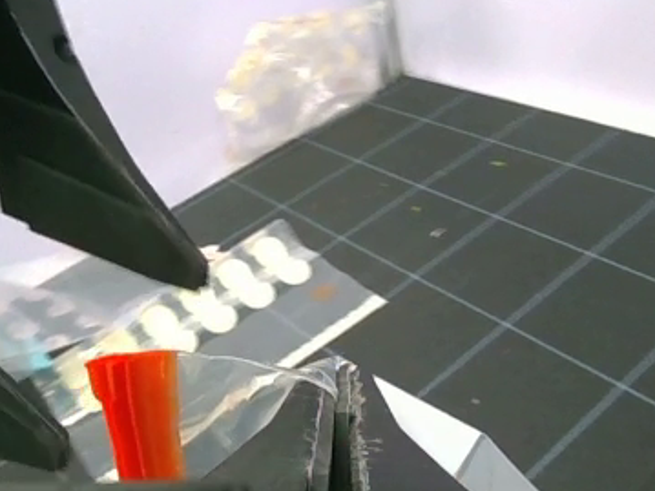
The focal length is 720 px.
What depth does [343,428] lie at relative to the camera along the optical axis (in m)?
0.105

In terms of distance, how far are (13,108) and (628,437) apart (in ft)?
1.307

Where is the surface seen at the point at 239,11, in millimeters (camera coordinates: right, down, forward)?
(-101, -270, 856)

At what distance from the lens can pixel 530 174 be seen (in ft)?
2.337

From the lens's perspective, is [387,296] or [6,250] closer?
[387,296]

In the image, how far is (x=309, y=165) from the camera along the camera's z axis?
2.737ft

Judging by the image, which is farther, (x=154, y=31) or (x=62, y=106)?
(x=154, y=31)

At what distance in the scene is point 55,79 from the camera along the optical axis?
0.690 feet

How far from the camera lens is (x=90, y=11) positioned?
75.6 cm

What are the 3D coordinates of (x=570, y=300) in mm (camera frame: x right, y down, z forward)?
(191, 43, 556)

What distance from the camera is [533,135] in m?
0.770

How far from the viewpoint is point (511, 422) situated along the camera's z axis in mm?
473

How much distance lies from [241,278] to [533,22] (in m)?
0.430

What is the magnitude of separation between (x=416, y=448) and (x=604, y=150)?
27.01 inches

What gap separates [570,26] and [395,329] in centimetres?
40.2

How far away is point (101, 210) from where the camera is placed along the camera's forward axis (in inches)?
8.77

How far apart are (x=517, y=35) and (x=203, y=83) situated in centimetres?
36.5

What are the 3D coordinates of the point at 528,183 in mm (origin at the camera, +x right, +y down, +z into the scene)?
(197, -60, 701)

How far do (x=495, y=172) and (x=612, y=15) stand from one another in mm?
190

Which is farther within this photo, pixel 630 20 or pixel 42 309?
pixel 630 20

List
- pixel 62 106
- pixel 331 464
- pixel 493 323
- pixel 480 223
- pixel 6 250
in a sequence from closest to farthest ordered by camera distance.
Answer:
pixel 331 464 → pixel 62 106 → pixel 493 323 → pixel 480 223 → pixel 6 250

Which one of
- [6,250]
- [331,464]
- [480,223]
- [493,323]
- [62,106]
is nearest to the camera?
[331,464]

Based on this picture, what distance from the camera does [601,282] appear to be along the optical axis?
563mm
